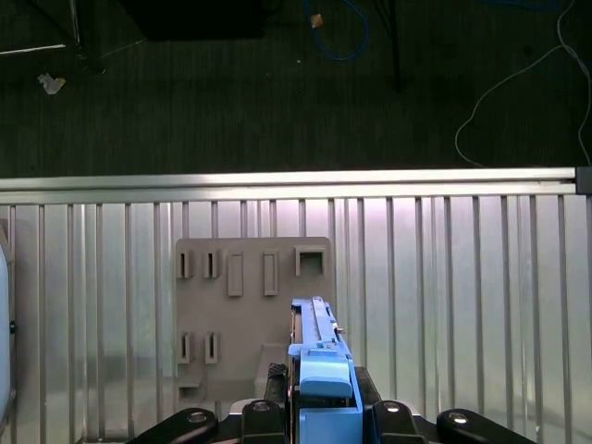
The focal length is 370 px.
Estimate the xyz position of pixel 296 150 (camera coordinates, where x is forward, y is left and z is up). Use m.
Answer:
(1.336, 0.000, 0.278)

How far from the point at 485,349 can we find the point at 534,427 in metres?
0.129

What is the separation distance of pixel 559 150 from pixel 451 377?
4.156 feet

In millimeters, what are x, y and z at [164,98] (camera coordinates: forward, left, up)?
(1326, 482, 467)

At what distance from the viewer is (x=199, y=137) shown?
1.329 metres

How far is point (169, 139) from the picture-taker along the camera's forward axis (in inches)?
52.22

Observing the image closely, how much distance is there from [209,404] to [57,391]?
0.209 m

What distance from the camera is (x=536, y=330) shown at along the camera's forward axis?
1.655ft

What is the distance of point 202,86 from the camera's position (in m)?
1.330

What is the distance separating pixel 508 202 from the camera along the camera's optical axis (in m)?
0.505

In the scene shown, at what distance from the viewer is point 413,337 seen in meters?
0.500

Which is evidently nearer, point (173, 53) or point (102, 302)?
point (102, 302)

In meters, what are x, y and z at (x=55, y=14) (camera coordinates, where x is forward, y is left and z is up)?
(1.335, 0.887, 0.783)

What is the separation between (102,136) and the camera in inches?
51.98

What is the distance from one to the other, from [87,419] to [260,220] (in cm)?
36.0

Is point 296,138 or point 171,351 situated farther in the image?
point 296,138

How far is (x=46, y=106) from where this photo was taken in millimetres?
1315

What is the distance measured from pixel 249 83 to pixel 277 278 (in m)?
1.047

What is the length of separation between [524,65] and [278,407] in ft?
5.483

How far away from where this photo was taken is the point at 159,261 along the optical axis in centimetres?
49.7

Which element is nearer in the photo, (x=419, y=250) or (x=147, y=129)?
(x=419, y=250)
